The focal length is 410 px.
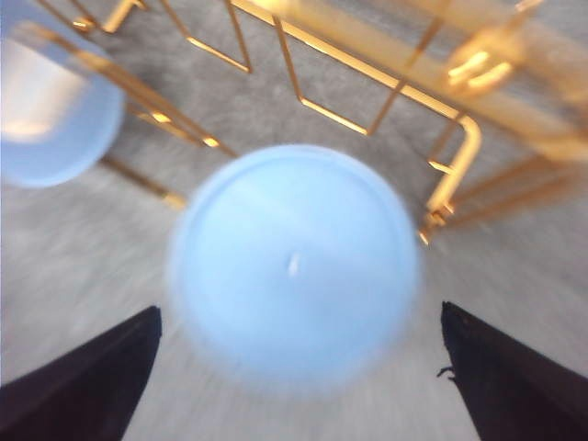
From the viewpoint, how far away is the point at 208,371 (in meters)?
0.237

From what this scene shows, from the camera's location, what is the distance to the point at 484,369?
100 millimetres

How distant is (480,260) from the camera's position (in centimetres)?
22.9

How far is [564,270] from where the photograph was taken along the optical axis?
224 mm

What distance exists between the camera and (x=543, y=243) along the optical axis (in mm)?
226

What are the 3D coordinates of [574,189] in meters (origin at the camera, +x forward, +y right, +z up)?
(0.227, 0.149, 0.016)

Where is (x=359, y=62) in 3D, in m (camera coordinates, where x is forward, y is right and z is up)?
(0.244, 0.034, 0.092)

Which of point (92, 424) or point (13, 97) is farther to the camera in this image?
point (13, 97)

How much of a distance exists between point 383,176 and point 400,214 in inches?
5.60

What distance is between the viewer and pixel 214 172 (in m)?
0.248

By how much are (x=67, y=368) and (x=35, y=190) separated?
0.696ft

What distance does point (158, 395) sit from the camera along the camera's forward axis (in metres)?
0.239

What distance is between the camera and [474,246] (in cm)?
23.0

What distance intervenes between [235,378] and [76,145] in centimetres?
14.7

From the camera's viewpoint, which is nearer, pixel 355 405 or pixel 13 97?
pixel 13 97

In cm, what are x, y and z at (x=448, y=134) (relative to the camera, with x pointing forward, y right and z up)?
(23.5, 8.3, 4.8)

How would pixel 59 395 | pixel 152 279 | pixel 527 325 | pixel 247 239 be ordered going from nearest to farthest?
pixel 59 395, pixel 247 239, pixel 527 325, pixel 152 279

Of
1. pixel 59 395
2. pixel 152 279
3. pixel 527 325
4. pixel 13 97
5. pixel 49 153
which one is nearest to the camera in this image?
pixel 59 395

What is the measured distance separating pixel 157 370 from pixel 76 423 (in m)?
0.168

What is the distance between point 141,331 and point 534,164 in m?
0.215

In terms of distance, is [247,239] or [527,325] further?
[527,325]

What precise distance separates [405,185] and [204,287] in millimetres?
166

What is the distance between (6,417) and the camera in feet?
0.225
